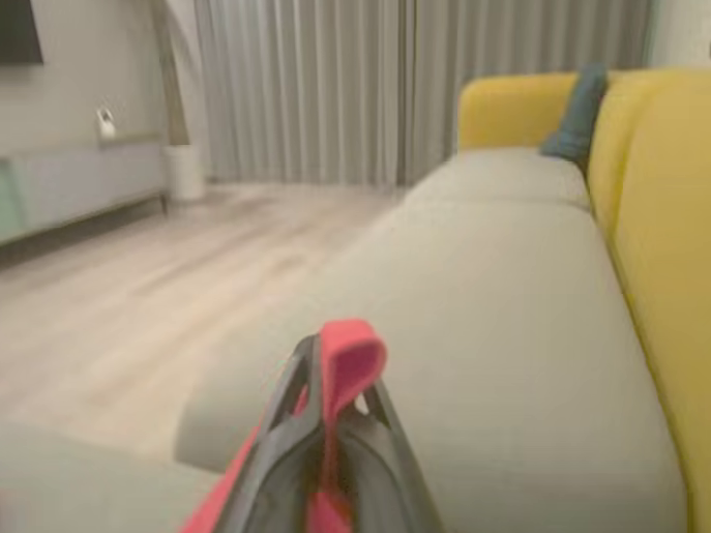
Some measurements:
which farther pixel <594, 422> or pixel <384, 205>:
Pixel <384, 205>.
d(pixel <435, 0>, pixel <384, 205>):
1.4 metres.
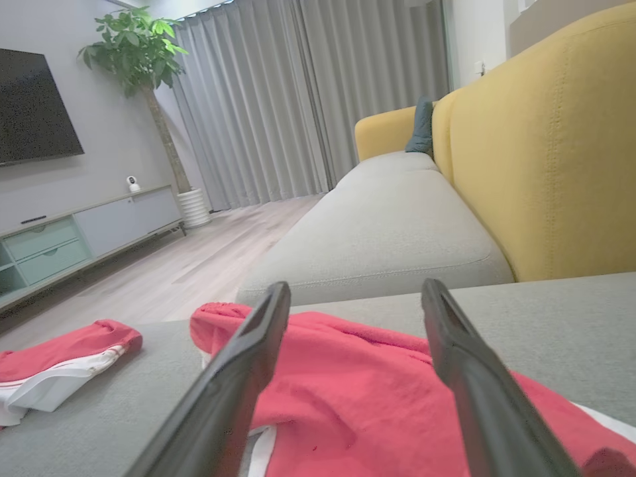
which farther pixel <162, 252> or pixel <259, 140>:
Pixel <259, 140>.
d(pixel <259, 140>, pixel <532, 195>):
3.7 metres.
